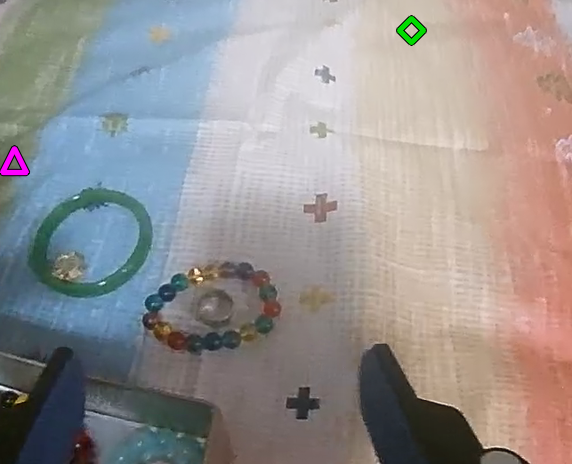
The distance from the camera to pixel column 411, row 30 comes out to 422 millimetres.
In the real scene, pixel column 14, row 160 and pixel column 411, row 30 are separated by 323 millimetres, point to point.
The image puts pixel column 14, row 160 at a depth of 344 millimetres.
